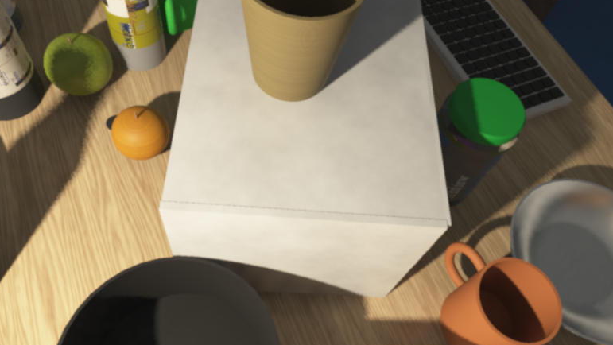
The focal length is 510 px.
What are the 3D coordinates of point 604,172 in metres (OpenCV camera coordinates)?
(0.384, -0.001, 0.648)

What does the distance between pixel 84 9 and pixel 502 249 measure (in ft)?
2.00

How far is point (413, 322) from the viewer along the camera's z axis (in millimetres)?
523

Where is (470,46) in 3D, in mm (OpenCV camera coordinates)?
(229, -176, 702)

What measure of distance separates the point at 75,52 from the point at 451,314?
483mm

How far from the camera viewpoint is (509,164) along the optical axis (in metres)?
0.64

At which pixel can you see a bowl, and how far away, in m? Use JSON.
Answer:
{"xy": [596, 260], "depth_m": 0.579}

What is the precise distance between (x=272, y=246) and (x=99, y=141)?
0.934 feet

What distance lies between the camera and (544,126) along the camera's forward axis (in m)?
0.67

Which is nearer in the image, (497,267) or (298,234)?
(298,234)

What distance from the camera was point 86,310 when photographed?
0.41m

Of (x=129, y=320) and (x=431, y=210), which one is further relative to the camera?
(x=129, y=320)

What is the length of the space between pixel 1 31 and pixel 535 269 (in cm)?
55.8

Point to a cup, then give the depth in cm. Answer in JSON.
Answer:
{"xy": [292, 40], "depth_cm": 33.7}

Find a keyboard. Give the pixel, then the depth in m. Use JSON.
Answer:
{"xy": [481, 39], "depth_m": 0.713}

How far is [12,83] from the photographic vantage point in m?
0.54

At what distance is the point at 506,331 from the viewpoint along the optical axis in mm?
526

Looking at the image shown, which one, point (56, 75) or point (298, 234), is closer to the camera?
point (298, 234)

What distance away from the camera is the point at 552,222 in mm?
592

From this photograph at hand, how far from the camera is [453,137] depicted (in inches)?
19.08

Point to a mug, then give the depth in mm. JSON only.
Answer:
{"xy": [504, 304], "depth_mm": 537}
